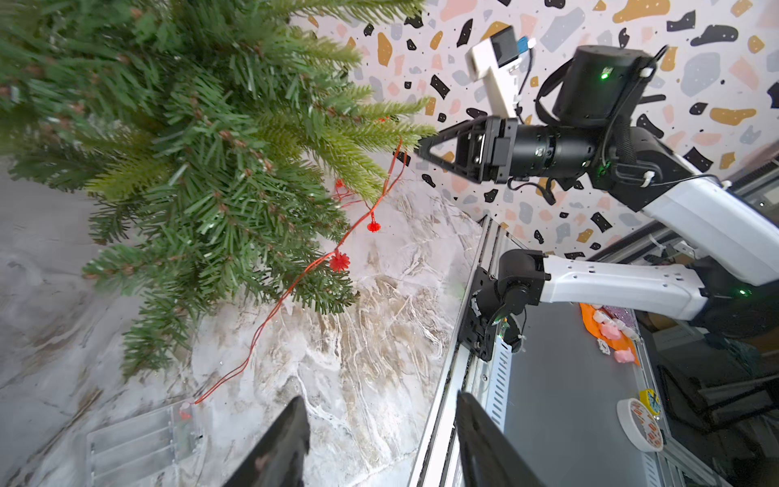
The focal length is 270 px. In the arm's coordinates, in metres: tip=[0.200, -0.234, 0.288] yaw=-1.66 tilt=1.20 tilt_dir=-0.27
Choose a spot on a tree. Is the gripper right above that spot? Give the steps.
Tree: at (190, 108)
Where the gripper would land: (273, 467)
Error right in the image ~ -0.106 m
Error up in the image ~ 0.116 m
Image right, in the arm's axes = (cos(yaw), sin(yaw)) = (cos(-1.66), sin(-1.66)) = (-0.089, -0.996)
Image up, in the arm's axes = (-sin(yaw), cos(yaw)) = (0.996, -0.089)
Move = error right * image right + error up * image up = -0.106 * (-0.089, -0.996) + 0.116 * (0.996, -0.089) = (0.125, 0.095) m
Goal = tip + move = (0.200, -0.234) + (0.125, 0.095) = (0.325, -0.139) m
Distance to move = sqrt(0.125**2 + 0.095**2) = 0.157 m
Lined up (within 0.02 m)? 0.157 >= 0.02, so no
